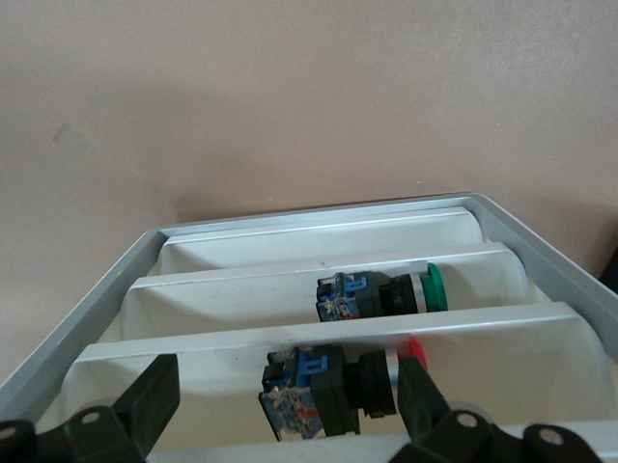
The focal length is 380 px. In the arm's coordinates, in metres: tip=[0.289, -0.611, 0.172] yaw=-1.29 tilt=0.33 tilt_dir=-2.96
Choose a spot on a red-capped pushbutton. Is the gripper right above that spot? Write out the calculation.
Red-capped pushbutton: at (333, 391)
Spot straight below the gripper: (291, 353)
Error right in the image ≈ 0.020 m
Error up in the image ≈ -0.006 m
Image right, in the arm's axes = (cos(yaw), sin(yaw)) = (cos(-1.29), sin(-1.29)) = (0.277, -0.961)
Image up, in the arm's axes = (-sin(yaw), cos(yaw)) = (0.961, 0.277)
Move = error right × image right + error up × image up = 0.020 × (0.277, -0.961) + (-0.006) × (0.961, 0.277) = (0.000, -0.021) m
Goal = tip + move = (0.289, -0.611) + (0.000, -0.021) = (0.289, -0.632) m
Length of the move = √(0.000² + (-0.021)²) = 0.021 m
Lined up (within 0.02 m)? 0.021 ≥ 0.02, so no
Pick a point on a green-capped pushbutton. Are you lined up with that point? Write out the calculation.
Green-capped pushbutton: at (381, 294)
Spot straight below the gripper: (291, 353)
Error right in the image ≈ 0.051 m
Error up in the image ≈ -0.002 m
Image right, in the arm's axes = (cos(yaw), sin(yaw)) = (cos(-1.29), sin(-1.29)) = (0.277, -0.961)
Image up, in the arm's axes = (-sin(yaw), cos(yaw)) = (0.961, 0.277)
Move = error right × image right + error up × image up = 0.051 × (0.277, -0.961) + (-0.002) × (0.961, 0.277) = (0.012, -0.050) m
Goal = tip + move = (0.289, -0.611) + (0.012, -0.050) = (0.301, -0.661) m
Length of the move = √(0.012² + (-0.050)²) = 0.051 m
Lined up (within 0.02 m)? 0.051 ≥ 0.02, so no
